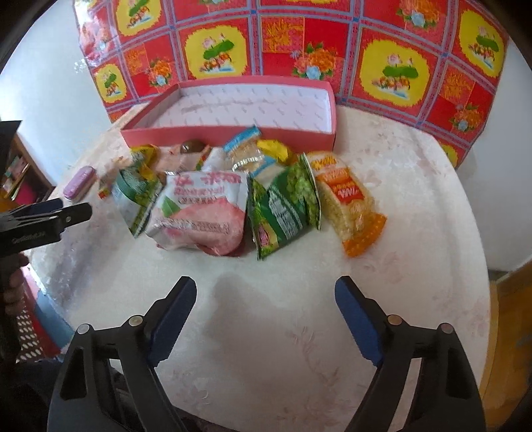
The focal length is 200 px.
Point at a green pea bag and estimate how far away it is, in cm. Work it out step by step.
Location: (281, 210)
Edges: (250, 222), (316, 190)
Size in the image = sqrt((316 - 250)^2 + (222 - 190)^2) = 73 px
Physical size: about 5.1 cm
Depth = focal length * physical size / size in the image = 200 * 5.1 / 73 = 14.0 cm
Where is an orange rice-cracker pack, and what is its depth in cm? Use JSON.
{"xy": [348, 204], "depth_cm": 14.0}
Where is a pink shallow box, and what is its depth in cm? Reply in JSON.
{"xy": [294, 111], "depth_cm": 25.5}
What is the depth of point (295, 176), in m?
0.141
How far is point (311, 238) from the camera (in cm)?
14.8
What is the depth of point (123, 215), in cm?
14.5
